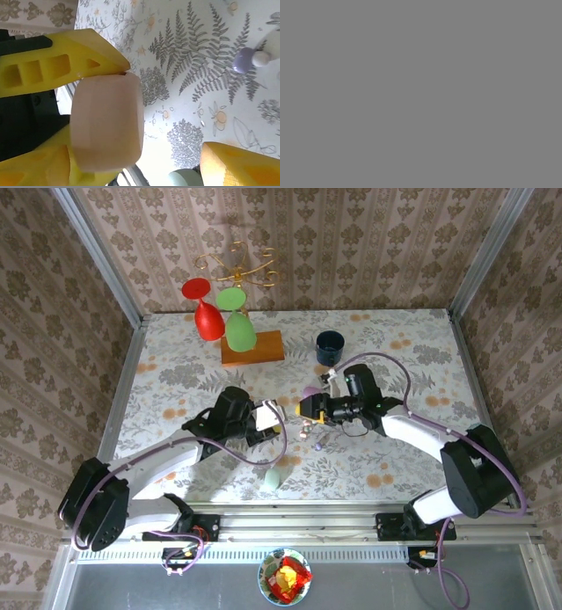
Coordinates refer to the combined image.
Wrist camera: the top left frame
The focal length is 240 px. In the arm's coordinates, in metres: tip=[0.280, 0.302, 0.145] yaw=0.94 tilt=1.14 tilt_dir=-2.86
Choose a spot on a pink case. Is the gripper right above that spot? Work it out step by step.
Pink case: pixel (107, 121)
Spot straight below the gripper: (135, 154)
Offset right in the picture ≈ -0.002 m
Offset up in the picture ≈ 0.012 m
Picture right, in the arm's axes = (cos(yaw), sin(yaw)) = (cos(0.94), sin(0.94)) = (0.590, 0.808)
Picture up, in the arm's axes = (-sin(yaw), cos(yaw)) = (-0.808, 0.590)
Move = offset right * picture right + offset up * picture up = -0.002 * (0.590, 0.808) + 0.012 * (-0.808, 0.590) = (-0.011, 0.005) m
Target = tip + move = (0.280, 0.302) + (-0.011, 0.005) = (0.269, 0.307) m
Length of the move = sqrt((-0.011)^2 + 0.005^2) = 0.012 m
Lined up (within 0.02 m)? 0.012 < 0.02, so yes
